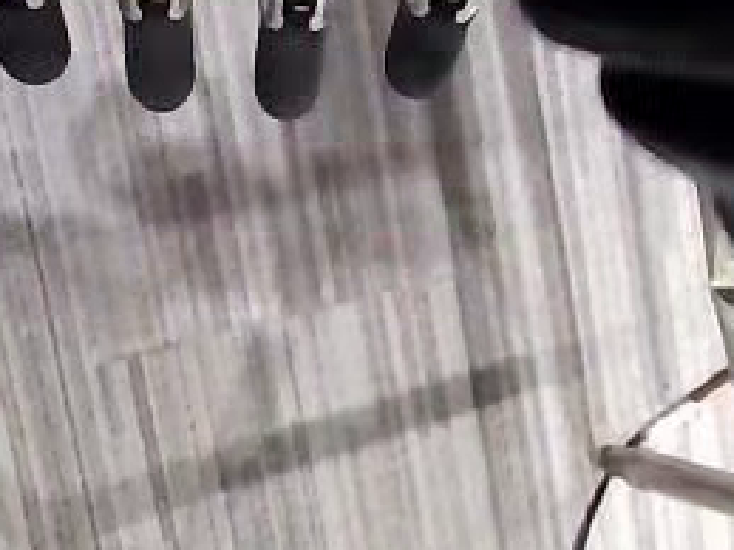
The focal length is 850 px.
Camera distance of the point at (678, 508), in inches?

Estimated at 32 in.

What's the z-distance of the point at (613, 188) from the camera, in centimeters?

Close to 78 cm.

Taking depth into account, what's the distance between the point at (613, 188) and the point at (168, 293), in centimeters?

40 cm

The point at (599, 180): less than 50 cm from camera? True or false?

false

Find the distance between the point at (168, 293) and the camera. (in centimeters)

Approximately 61 cm.

